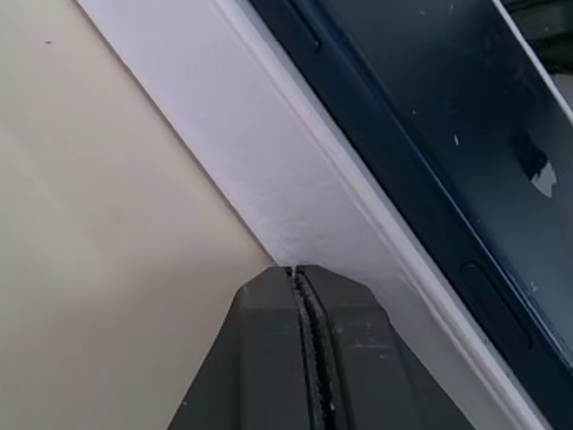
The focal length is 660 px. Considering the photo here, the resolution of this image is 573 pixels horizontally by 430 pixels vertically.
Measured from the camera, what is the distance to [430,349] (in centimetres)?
9.3

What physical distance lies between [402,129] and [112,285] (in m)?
0.045

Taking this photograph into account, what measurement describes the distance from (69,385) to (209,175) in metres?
0.041

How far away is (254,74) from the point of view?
0.296ft

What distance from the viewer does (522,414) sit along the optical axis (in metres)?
0.092

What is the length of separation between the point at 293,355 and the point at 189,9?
0.051m

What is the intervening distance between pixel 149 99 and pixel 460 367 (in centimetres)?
6.1

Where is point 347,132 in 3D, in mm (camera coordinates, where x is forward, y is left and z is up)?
(91, -8, 11)

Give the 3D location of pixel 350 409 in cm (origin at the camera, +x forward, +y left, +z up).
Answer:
(6.3, -0.6, -1.8)

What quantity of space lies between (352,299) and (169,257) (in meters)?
0.031

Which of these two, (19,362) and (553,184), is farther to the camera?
(553,184)

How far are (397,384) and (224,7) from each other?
0.054 meters

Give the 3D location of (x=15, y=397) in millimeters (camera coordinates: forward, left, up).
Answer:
(75, 32, -22)

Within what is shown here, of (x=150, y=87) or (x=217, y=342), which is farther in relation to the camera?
(x=150, y=87)

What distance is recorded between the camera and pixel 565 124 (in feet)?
0.466

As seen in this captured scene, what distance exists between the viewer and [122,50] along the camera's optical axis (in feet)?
0.324

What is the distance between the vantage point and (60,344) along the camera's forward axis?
81 millimetres

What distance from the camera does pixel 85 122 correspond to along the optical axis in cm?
9.7

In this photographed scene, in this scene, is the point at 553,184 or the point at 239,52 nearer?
the point at 239,52

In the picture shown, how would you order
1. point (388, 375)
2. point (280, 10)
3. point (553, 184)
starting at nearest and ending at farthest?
point (388, 375) < point (280, 10) < point (553, 184)

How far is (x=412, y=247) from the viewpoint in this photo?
9.0cm

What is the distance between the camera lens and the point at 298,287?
3.45 inches

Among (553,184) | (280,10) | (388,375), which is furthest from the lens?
(553,184)
